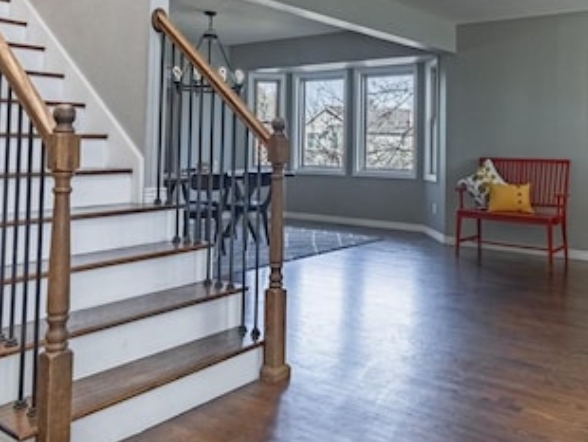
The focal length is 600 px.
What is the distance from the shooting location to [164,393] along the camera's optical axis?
8.15 ft

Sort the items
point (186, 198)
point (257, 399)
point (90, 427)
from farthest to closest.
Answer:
point (186, 198) → point (257, 399) → point (90, 427)

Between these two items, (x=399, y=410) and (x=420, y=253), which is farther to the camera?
(x=420, y=253)

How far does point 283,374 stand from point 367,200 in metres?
4.90

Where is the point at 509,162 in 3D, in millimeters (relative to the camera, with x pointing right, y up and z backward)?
(2151, 584, -5740)

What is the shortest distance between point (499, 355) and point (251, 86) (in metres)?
6.38

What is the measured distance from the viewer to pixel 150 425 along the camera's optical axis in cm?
245

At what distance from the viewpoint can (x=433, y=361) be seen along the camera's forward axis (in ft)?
9.93

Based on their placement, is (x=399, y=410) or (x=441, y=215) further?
(x=441, y=215)

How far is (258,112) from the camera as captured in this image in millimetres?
8835

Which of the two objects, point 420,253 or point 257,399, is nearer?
point 257,399

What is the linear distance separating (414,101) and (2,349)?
5.78 metres

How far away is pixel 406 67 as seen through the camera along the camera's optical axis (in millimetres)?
7121

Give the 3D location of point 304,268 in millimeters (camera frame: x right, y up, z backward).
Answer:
(106, -370, -5109)

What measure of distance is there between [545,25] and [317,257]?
10.3 ft

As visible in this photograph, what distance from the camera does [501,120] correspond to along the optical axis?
230 inches

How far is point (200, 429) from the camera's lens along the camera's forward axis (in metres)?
2.43

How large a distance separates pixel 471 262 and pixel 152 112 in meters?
3.20

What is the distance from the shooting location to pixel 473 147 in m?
6.07

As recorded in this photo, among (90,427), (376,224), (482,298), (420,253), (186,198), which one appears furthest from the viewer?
(376,224)

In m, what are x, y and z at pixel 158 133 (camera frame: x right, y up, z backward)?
(-0.75, 0.51, -3.44)

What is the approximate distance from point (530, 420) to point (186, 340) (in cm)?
148

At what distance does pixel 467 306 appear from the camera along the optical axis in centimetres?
396
